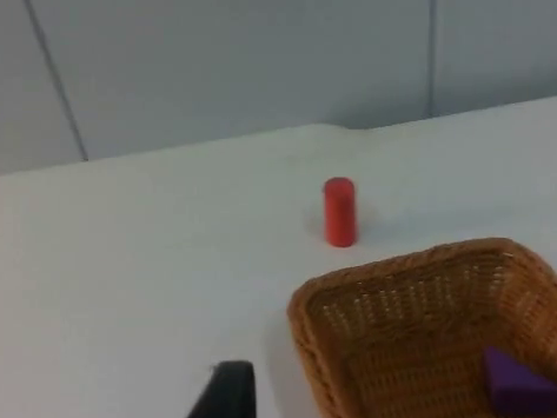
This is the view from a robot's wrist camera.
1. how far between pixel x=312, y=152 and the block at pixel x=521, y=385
38.3 centimeters
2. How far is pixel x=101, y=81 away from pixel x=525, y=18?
47.3 centimeters
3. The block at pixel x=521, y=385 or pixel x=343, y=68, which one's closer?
the block at pixel x=521, y=385
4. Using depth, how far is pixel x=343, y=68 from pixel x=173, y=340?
38.2 centimeters
